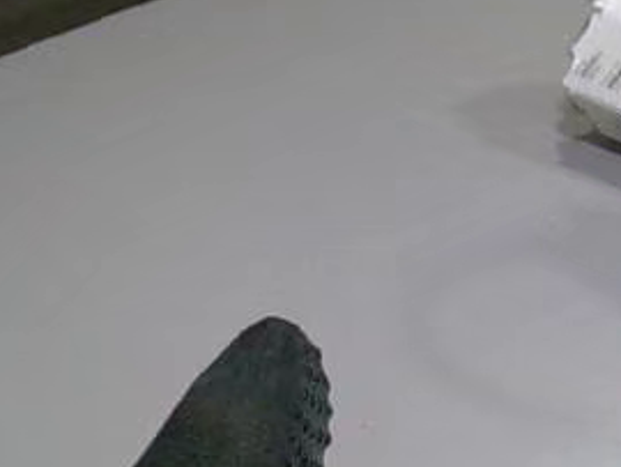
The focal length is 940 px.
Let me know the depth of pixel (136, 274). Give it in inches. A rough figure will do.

Roughly 15 inches.

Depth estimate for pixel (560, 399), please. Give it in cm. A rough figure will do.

Roughly 27 centimetres.

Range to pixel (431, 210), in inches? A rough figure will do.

Roughly 15 inches.

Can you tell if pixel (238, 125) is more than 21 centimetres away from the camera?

Yes.

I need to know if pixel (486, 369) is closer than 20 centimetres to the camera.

No.

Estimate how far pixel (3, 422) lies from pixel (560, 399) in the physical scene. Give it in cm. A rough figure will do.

Roughly 17 centimetres.

